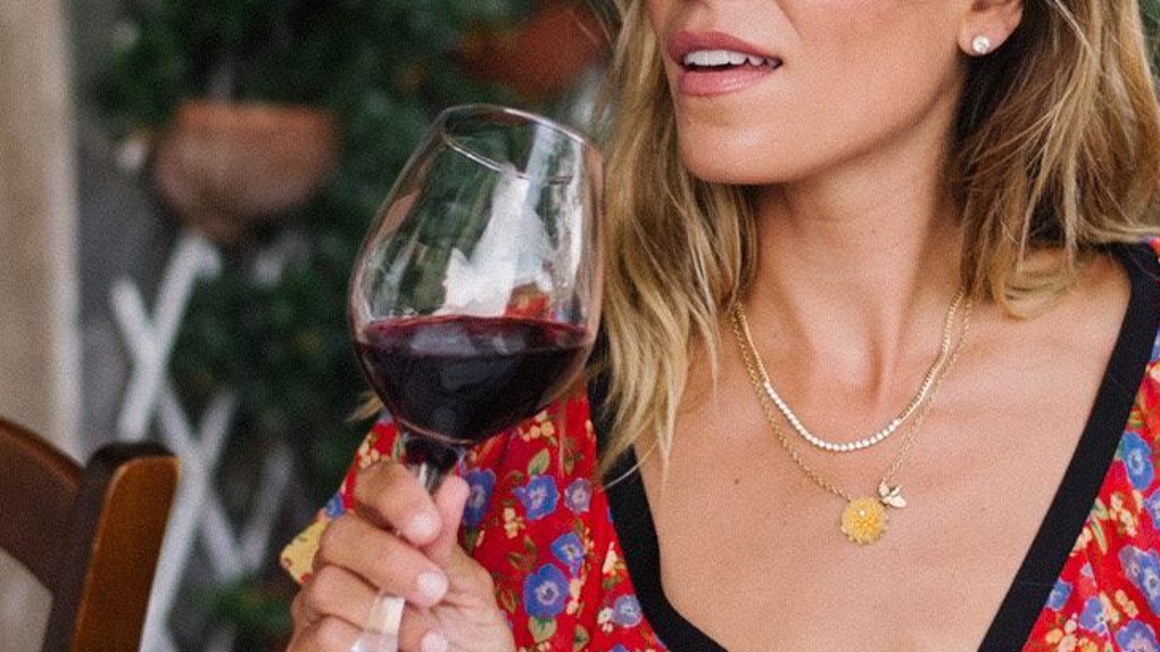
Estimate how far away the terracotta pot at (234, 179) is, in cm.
326.2
